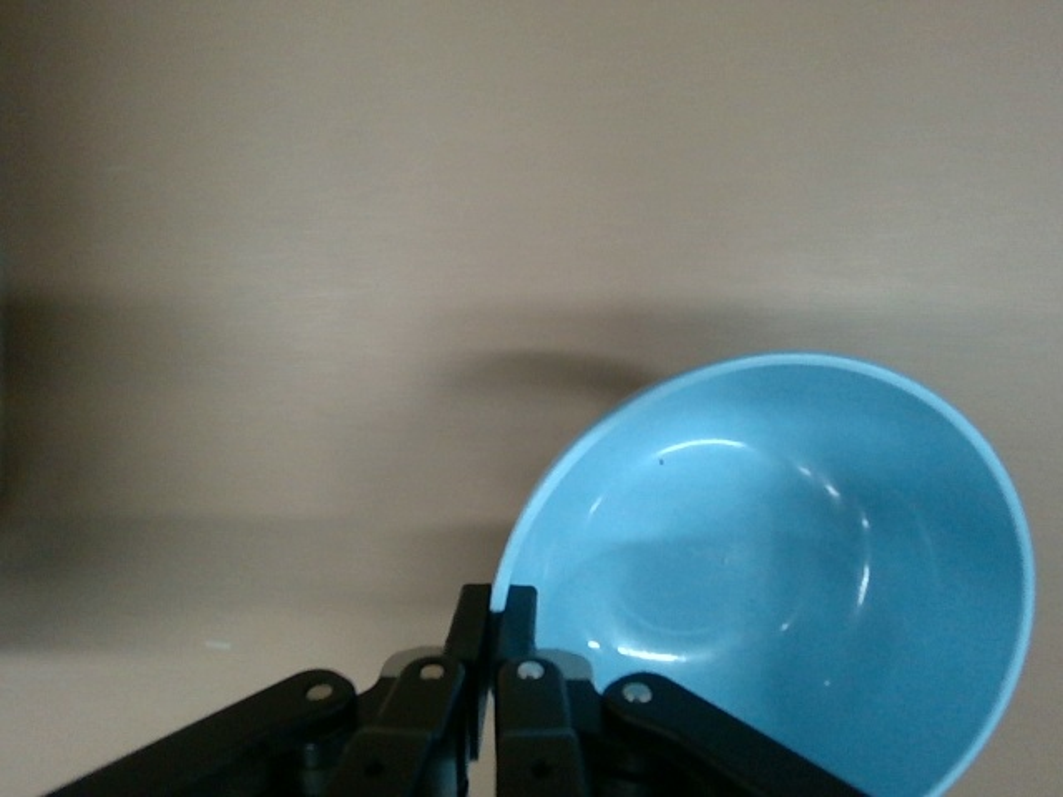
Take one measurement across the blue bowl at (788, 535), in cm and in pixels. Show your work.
Actual size ≈ 11.8 cm
Edge pixels: (560, 458), (1027, 639)
Apparent size = √((1027 − 560)² + (639 − 458)²) = 501 px
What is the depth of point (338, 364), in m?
0.217
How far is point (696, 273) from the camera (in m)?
0.220
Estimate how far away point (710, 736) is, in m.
0.100
